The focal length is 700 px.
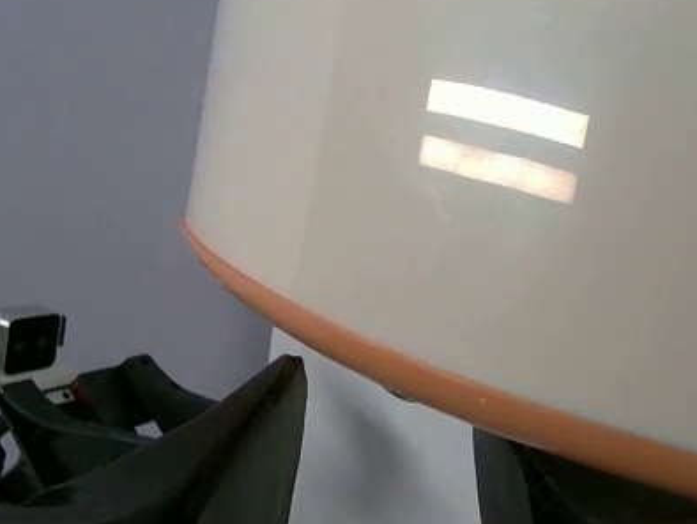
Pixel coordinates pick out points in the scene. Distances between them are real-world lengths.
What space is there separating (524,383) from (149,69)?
0.786m

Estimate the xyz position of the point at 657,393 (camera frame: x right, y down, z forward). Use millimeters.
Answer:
(30, 13, 65)

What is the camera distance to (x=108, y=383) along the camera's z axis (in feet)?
1.680

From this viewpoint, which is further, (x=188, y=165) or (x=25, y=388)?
(x=188, y=165)

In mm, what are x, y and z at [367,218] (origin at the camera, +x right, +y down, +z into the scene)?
(2, -5, 84)

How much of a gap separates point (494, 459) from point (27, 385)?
41.4 centimetres

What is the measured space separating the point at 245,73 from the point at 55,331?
1.465ft

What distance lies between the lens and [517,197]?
0.072m

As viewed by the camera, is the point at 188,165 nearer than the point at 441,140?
No

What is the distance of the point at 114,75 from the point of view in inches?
30.57

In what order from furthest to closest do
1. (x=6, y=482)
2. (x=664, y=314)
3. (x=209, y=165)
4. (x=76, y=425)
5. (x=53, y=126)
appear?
(x=53, y=126), (x=6, y=482), (x=76, y=425), (x=209, y=165), (x=664, y=314)

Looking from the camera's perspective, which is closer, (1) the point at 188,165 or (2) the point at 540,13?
(2) the point at 540,13

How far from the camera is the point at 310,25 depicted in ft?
0.296

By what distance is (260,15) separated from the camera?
0.329 feet

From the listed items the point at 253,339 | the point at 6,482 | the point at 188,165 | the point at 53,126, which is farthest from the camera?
the point at 253,339

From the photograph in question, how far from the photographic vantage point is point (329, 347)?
87 mm

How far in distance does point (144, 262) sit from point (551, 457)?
0.785 metres

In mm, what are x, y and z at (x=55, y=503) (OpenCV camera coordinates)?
(-30, 25, 73)

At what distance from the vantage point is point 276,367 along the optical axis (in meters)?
0.136

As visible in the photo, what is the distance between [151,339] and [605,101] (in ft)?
2.725

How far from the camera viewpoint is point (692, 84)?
0.063m

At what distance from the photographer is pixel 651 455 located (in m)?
0.066

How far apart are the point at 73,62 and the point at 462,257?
2.537 feet
